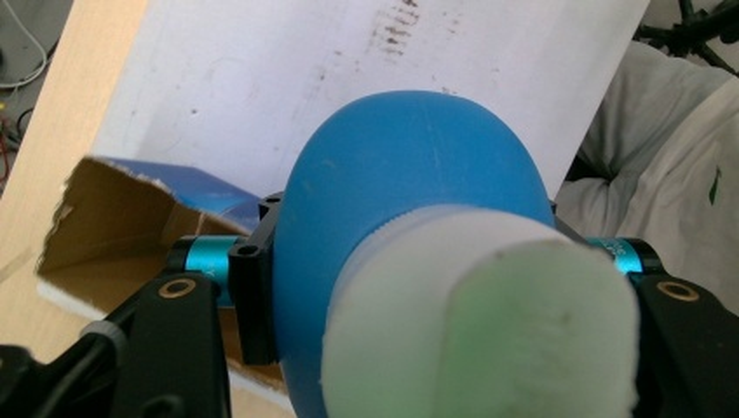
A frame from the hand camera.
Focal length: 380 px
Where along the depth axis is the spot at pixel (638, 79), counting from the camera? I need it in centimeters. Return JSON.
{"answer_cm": 52.5}
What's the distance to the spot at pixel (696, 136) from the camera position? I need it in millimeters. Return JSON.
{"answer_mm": 492}
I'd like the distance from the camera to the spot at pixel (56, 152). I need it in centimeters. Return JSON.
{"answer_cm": 44.4}
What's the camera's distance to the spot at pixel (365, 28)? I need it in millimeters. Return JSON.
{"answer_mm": 414}
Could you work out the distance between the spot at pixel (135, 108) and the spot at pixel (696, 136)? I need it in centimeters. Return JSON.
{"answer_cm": 69.6}
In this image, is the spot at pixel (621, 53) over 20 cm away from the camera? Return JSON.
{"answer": true}
